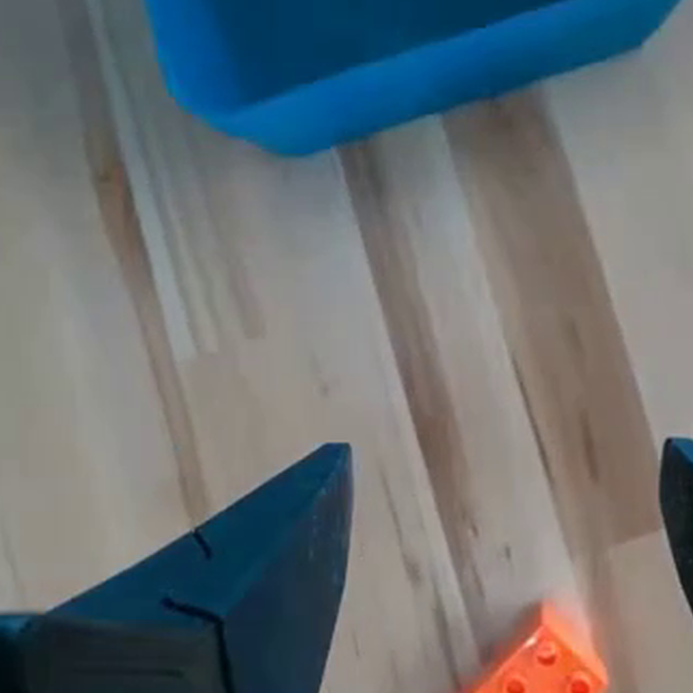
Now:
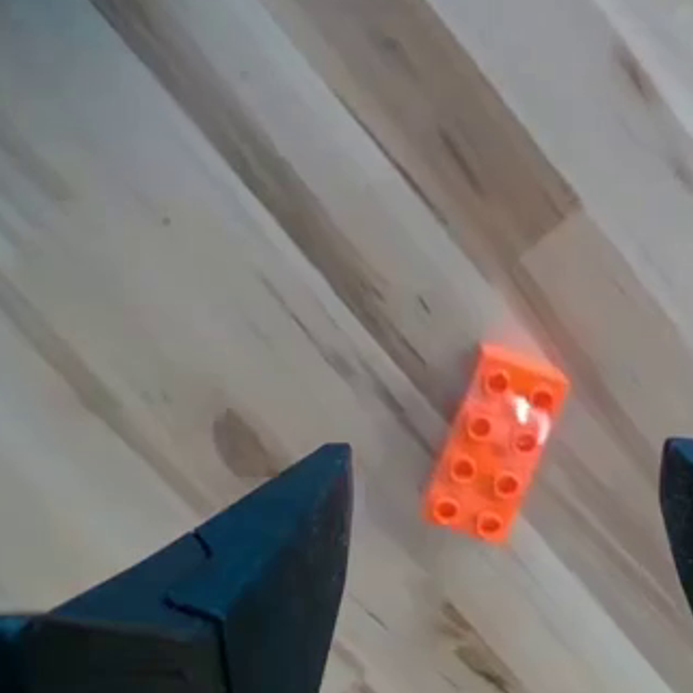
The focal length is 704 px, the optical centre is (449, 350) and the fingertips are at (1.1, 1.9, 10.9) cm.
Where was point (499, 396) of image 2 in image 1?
[542, 667]
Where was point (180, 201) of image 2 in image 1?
[344, 377]
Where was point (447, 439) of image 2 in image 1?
[479, 684]
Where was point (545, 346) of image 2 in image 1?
[597, 640]
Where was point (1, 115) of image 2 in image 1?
[239, 253]
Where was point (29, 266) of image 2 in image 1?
[199, 372]
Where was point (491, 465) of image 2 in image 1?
out of view
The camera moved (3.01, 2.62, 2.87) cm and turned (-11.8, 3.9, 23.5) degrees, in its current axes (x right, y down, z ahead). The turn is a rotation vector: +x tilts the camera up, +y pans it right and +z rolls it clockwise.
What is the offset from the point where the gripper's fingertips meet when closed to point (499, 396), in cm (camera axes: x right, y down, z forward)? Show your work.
Same point in image 1: (542, 667)
Lens distortion: small
With the camera's turn undone = (542, 667) rotated by (11.8, -3.9, -23.5) degrees = (573, 458)
Disparity in x = 573 - 499 = 74 px
Pixels from centre = 573 - 449 = 124 px
Depth = (focal length * move right - pixels from centre * move ahead) / disparity = (704 * 3.01 - 124 * 2.87) / 74 = (2119.04 - 355.88) / 74 = 1763.16 / 74 = 23.8 cm
Right of the camera = (x - centre x) * depth / focal length = (499 - 449) * 23.8 / 704 = 1.7 cm
Down from the camera = (y - centre y) * depth / focal length = (396 - 350) * 23.8 / 704 = 1.6 cm
Offset = (right, down, depth) - fingertips = (1.7, 1.6, 23.8) - (1.1, 1.9, 10.9) = (0.6, -0.3, 12.9) cm
Would the fingertips close on that exact spot? no
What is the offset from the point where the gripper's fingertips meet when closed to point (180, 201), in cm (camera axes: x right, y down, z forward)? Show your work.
Same point in image 1: (344, 377)
Lens distortion: small
With the camera's turn undone = (344, 377) rotated by (11.8, -3.9, -23.5) degrees = (285, 285)
Disparity in x = 285 - 180 = 105 px
Pixels from centre = 285 - 449 = -164 px
Depth = (focal length * move right - pixels from centre * move ahead) / disparity = (704 * 3.01 - (-164) * 2.87) / 105 = (2119.04 - (-470.68)) / 105 = 2589.72 / 105 = 24.7 cm
Right of the camera = (x - centre x) * depth / focal length = (180 - 449) * 24.7 / 704 = -9.4 cm
Down from the camera = (y - centre y) * depth / focal length = (201 - 350) * 24.7 / 704 = -5.2 cm
Offset = (right, down, depth) - fingertips = (-9.4, -5.2, 24.7) - (1.1, 1.9, 10.9) = (-10.5, -7.1, 13.8) cm
Would the fingertips close on that exact spot? no
